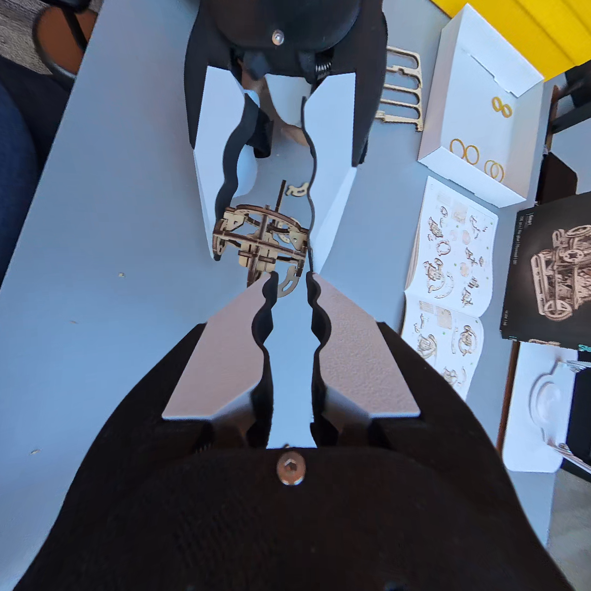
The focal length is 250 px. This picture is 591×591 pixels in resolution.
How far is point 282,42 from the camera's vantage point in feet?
0.382

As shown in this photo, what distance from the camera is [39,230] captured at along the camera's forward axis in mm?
179

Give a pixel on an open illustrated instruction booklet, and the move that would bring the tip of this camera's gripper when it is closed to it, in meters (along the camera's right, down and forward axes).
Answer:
(448, 281), offset (0.196, -0.005, 0.162)

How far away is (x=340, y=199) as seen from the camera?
13.4 cm

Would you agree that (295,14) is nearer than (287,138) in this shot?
Yes

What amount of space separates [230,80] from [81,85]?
149 millimetres

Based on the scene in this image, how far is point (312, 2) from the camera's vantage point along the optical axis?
0.361ft

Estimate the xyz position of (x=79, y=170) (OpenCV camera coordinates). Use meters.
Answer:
(-0.163, -0.094, 0.187)

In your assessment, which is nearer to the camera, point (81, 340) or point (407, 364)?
point (407, 364)

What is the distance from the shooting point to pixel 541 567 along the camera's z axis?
0.041m

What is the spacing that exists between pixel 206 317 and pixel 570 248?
0.445 m

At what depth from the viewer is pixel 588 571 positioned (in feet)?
6.656

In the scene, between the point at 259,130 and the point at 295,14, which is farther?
the point at 259,130

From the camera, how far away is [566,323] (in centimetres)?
30.3

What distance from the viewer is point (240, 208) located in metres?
0.137

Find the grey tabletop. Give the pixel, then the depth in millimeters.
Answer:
(105, 198), 193 millimeters

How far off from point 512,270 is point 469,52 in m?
0.309

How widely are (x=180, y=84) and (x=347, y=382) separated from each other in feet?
0.899

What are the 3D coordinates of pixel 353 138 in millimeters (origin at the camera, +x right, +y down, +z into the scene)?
(29, -78, 123)
